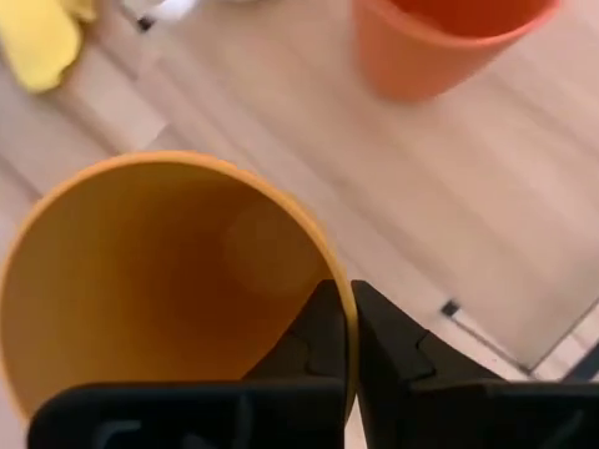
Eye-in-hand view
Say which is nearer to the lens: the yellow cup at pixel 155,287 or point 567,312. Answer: The yellow cup at pixel 155,287.
